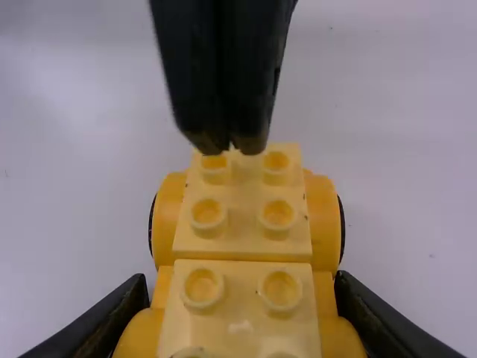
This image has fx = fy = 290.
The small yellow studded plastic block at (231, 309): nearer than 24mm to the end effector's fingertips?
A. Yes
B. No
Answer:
B. No
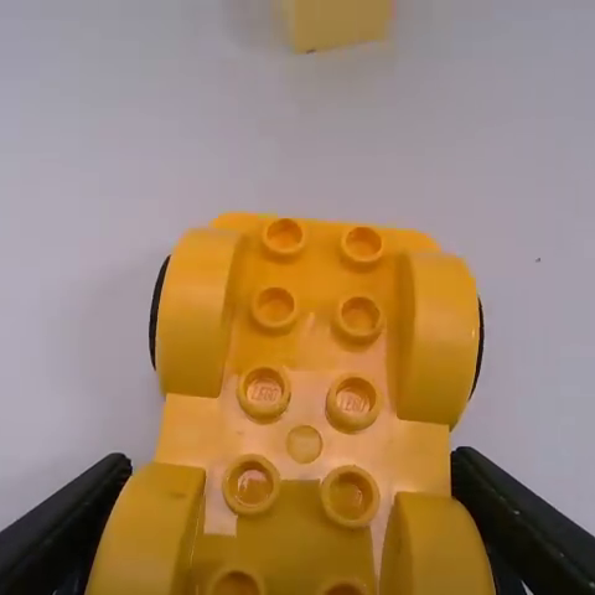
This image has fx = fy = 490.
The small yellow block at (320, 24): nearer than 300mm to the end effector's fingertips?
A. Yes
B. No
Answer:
A. Yes
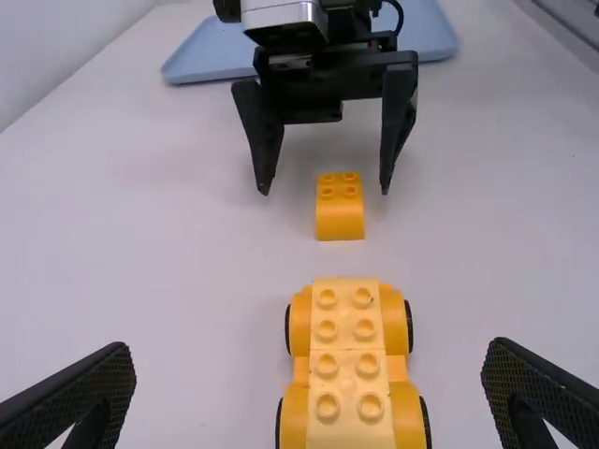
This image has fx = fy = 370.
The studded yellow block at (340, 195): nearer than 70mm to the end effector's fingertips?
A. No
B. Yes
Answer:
A. No
